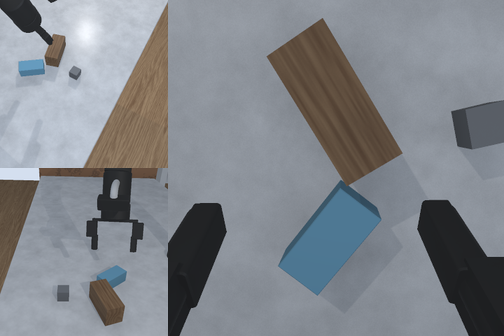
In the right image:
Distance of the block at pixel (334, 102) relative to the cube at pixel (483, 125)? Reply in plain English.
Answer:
Close to 4.1 in.
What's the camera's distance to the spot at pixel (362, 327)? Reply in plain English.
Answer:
Around 10.4 in.
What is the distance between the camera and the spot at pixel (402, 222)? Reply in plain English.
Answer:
Somewhere near 9.9 in.
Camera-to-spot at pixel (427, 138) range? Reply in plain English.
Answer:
Looks like 9.4 in.
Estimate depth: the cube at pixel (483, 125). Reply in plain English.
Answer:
About 8.3 in.
